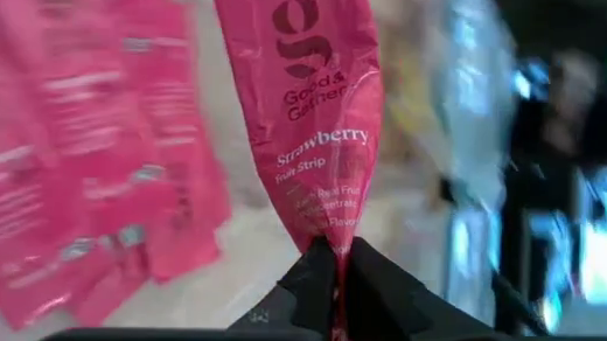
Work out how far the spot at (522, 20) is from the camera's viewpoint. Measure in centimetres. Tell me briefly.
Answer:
About 19.5 centimeters.
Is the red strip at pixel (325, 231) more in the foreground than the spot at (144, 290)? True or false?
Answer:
True
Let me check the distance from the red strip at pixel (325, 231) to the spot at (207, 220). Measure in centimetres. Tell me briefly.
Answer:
About 15.4 centimeters apart.
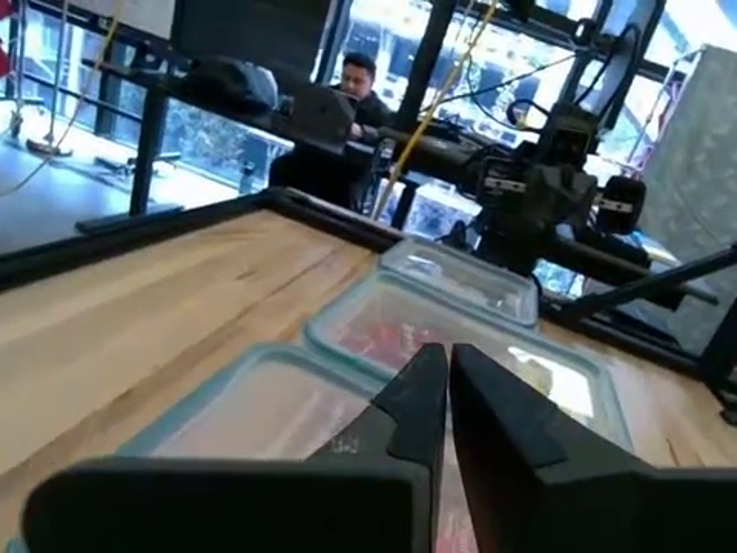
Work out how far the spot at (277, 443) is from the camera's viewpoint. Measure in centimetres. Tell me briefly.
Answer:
About 31.2 centimeters.
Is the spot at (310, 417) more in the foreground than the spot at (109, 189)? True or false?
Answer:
True
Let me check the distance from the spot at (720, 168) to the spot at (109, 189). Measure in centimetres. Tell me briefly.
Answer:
About 315.9 centimeters apart.
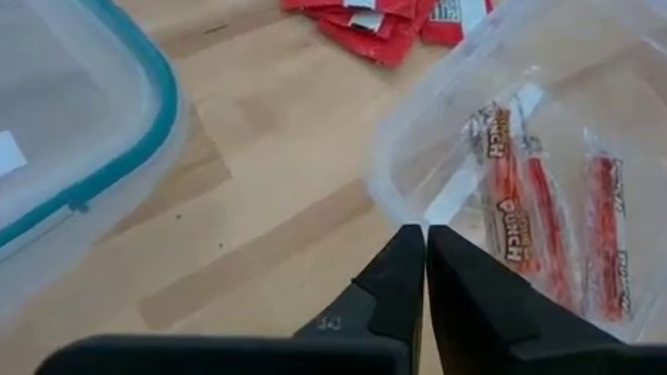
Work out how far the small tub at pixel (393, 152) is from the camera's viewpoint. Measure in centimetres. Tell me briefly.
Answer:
About 16.2 centimeters.
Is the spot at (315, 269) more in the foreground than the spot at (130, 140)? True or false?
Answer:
False
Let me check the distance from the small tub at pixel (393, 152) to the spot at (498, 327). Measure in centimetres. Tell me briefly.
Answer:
About 10.7 centimeters apart.
